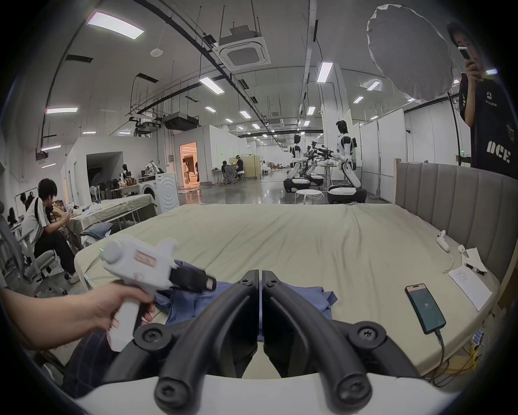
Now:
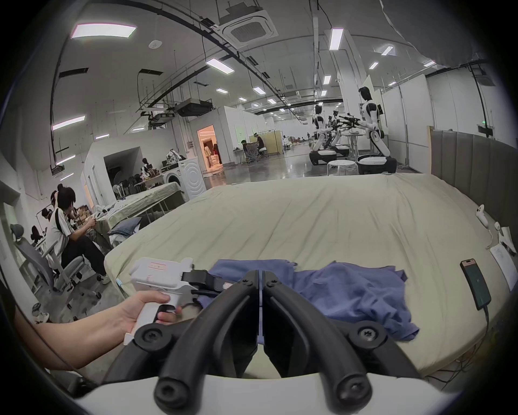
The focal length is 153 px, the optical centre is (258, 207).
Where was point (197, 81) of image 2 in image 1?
[189, 96]
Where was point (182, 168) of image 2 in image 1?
[159, 181]
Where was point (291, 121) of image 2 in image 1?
[273, 147]
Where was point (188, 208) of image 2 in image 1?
[158, 222]
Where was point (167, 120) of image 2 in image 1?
[153, 129]
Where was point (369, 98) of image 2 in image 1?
[345, 131]
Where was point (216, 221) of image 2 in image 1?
[177, 236]
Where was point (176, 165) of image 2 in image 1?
[154, 178]
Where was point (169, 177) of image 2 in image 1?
[145, 189]
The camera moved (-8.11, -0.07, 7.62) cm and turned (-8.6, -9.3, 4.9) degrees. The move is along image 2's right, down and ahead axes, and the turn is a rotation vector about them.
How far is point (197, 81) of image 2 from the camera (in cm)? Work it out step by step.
Same point in image 1: (189, 96)
Lens distortion: too large to triangulate
Depth ≈ 589.3 cm
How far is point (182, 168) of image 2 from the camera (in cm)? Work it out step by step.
Same point in image 1: (159, 181)
Lens distortion: too large to triangulate
Depth ≈ 252.7 cm
